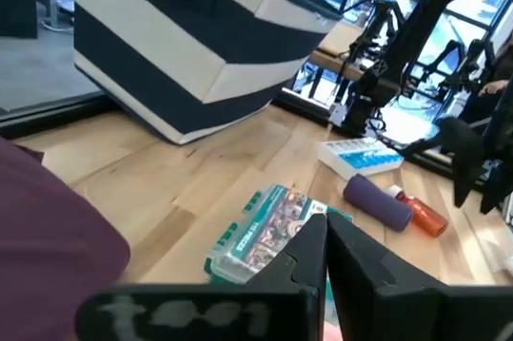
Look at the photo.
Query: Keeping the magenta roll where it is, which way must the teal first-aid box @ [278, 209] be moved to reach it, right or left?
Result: right
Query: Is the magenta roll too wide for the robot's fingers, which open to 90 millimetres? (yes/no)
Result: no
